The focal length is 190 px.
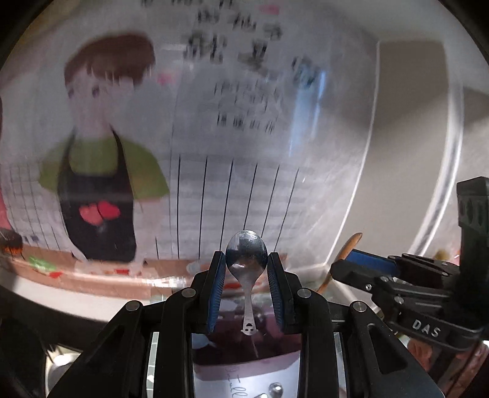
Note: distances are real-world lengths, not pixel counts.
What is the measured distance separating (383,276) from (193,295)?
0.12 m

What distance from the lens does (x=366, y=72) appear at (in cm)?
27.1

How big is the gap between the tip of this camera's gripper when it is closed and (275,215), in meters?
0.24

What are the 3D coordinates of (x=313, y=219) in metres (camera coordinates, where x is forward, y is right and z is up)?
(0.396, 0.150, -0.027)

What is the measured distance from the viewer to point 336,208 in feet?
1.33

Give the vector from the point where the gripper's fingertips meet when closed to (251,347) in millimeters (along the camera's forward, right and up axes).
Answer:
(90, 11, -170)

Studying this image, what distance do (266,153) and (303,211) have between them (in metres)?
0.15

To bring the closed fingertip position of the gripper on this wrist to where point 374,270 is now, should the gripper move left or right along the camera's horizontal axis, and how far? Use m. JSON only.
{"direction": "right", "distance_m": 0.091}

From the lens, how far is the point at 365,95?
0.974 feet

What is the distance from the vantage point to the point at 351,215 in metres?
0.41

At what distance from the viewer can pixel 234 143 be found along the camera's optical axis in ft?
0.90

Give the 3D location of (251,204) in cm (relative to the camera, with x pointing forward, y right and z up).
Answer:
(33.3, 1.1, 0.4)

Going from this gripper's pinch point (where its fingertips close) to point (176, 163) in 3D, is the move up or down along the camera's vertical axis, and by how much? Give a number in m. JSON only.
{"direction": "up", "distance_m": 0.100}

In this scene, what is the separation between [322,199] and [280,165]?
13.4cm

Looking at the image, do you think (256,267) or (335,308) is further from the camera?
(256,267)

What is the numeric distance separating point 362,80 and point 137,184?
48.5 centimetres

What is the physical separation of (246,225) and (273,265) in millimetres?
248

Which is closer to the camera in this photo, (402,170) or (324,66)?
(324,66)

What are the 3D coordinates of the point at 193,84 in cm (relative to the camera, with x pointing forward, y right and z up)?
(21.6, -7.4, 17.3)

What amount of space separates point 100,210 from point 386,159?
0.56 m

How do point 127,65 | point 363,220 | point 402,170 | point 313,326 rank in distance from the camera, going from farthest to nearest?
point 363,220 > point 402,170 > point 127,65 > point 313,326

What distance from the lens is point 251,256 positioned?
0.362 feet

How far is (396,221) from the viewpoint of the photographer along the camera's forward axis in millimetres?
289

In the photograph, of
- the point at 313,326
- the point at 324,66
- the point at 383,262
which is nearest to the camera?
the point at 313,326

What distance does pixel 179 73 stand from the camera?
7.99 inches

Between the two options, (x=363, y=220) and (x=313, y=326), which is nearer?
(x=313, y=326)

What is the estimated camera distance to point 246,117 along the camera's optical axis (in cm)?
26.2
